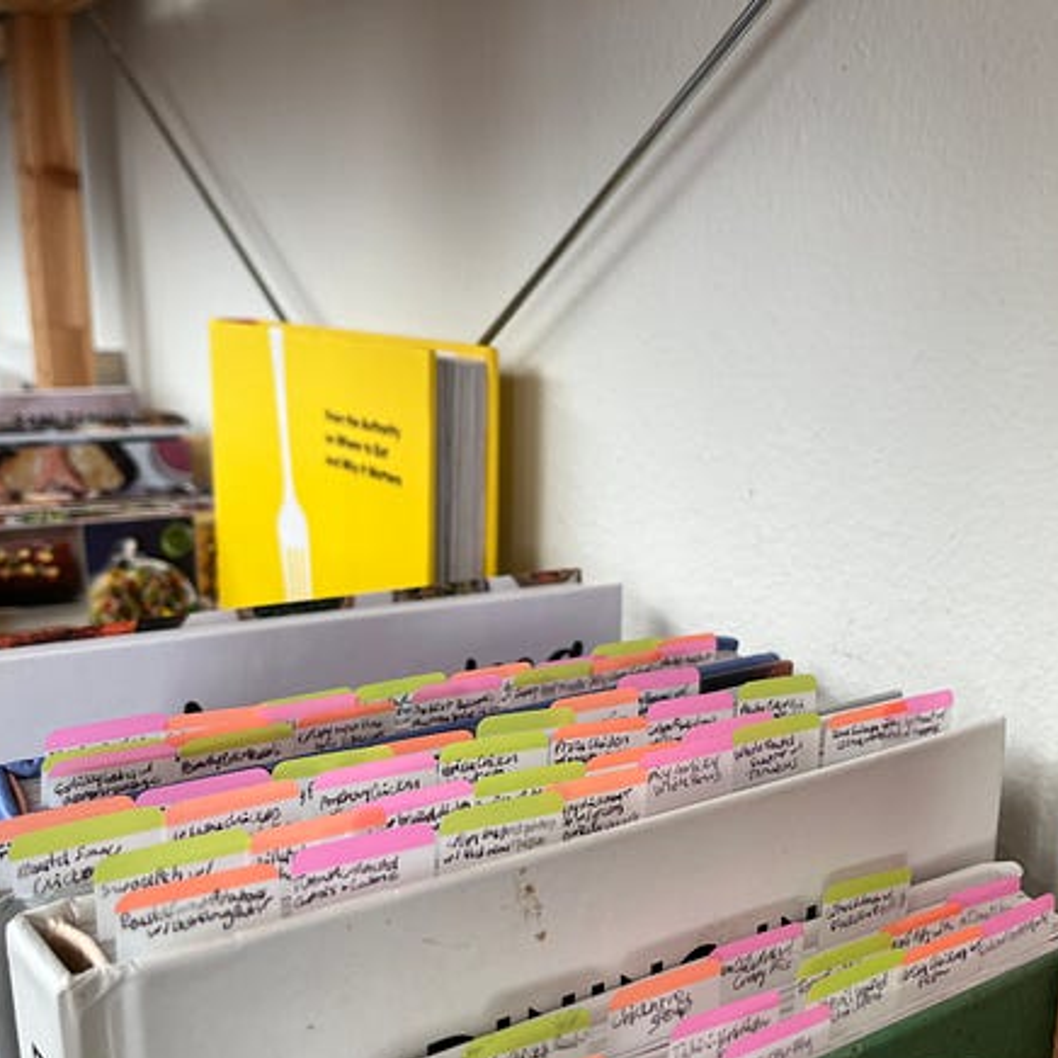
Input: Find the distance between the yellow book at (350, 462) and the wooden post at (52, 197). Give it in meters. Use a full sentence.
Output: In the real scene, the yellow book at (350, 462) and the wooden post at (52, 197) are separated by 0.494 m, point to point.
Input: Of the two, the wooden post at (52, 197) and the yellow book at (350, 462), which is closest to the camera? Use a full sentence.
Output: When the wooden post at (52, 197) and the yellow book at (350, 462) are compared by distance to the camera, the closer is the yellow book.
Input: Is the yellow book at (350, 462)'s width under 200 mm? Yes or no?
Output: Yes.
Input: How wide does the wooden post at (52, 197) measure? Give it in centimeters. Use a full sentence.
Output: The wooden post at (52, 197) is roughly 3.6 cm across.
